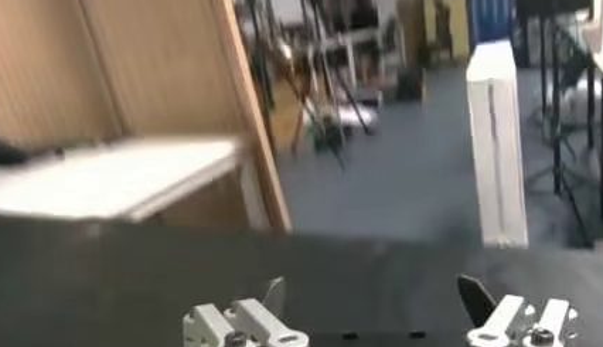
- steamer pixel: Not in view
